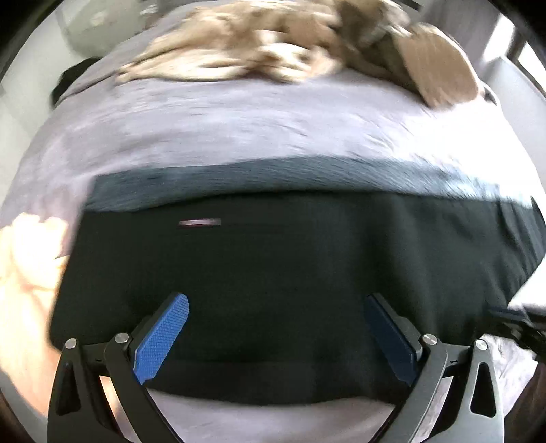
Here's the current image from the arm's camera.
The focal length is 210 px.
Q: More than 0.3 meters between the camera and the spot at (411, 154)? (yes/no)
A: No.
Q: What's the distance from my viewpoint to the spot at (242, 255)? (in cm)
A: Depth: 14.7 centimeters.
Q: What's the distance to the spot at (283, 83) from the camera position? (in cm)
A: About 24.6 centimeters.
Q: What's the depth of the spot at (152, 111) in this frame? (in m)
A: That's 0.224 meters.
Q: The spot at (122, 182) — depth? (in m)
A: Maybe 0.160 meters.
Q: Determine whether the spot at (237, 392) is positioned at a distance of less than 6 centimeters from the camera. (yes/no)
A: No.
